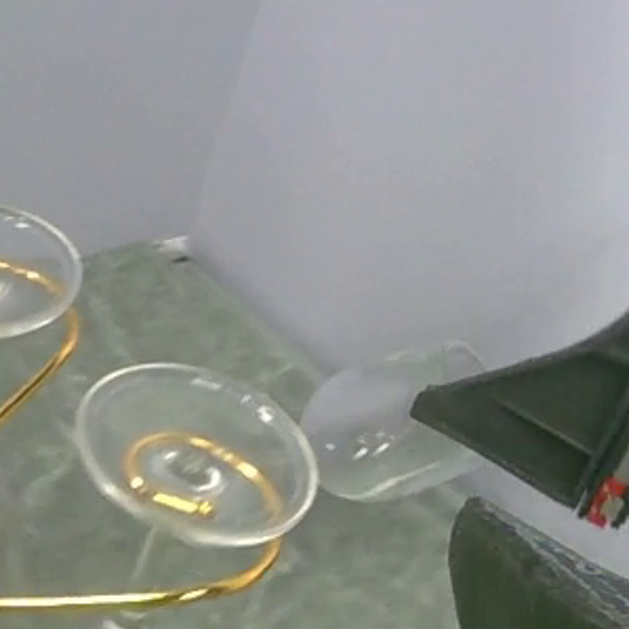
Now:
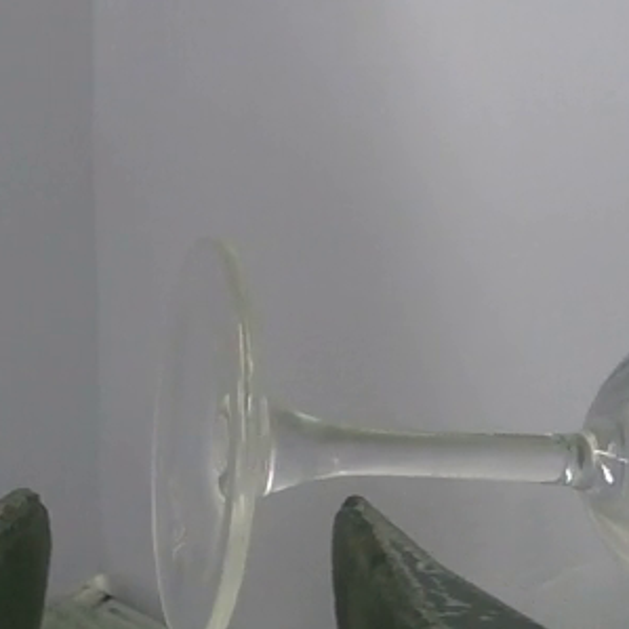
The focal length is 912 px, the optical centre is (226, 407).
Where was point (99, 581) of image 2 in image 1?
[179, 242]
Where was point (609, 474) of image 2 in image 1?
moved
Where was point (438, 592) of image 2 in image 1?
on the gripper
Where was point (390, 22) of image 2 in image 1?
out of view
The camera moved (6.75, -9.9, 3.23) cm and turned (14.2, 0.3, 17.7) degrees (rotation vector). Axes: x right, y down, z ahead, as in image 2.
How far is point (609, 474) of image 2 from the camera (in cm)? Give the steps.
Same point in image 1: it moved, so can't triangulate
Estimated depth ≈ 17.4 cm
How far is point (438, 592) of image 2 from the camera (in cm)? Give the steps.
Same point in image 1: it moves with the camera, so can't triangulate
Estimated depth ≈ 10.1 cm
